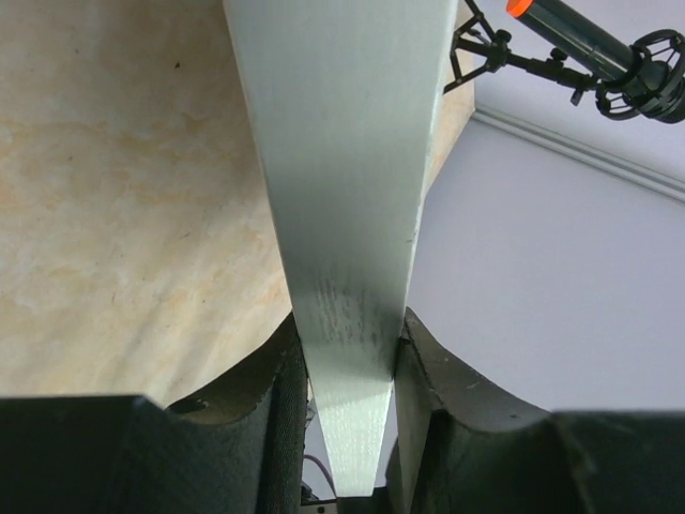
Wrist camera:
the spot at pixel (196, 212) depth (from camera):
0.366 meters
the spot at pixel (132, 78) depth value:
0.265 meters
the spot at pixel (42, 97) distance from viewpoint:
0.229 meters
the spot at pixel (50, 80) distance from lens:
0.229 meters
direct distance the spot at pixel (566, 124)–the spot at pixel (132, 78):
0.838 meters
